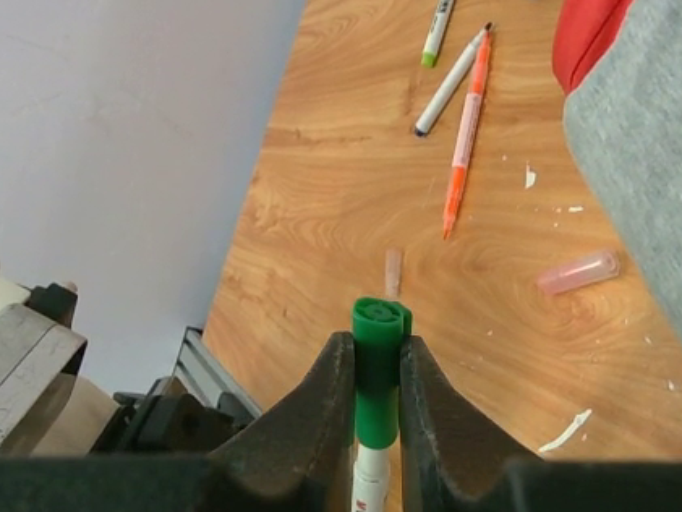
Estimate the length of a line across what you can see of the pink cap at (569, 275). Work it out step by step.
True span ≈ 3.9 cm
Endpoints: (538, 285), (618, 261)
Span in pixels = sqrt((618 - 538)^2 + (285 - 261)^2) = 84 px
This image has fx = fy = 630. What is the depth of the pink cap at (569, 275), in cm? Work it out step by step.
Distance from the camera = focal length * true span / span in pixels = 630 * 3.9 / 84 = 29.2 cm
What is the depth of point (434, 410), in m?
0.097
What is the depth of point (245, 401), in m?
0.590
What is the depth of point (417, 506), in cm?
8.8
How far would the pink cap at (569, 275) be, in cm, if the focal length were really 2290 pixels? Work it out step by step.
Distance from the camera = focal length * true span / span in pixels = 2290 * 3.9 / 84 = 106.3 cm
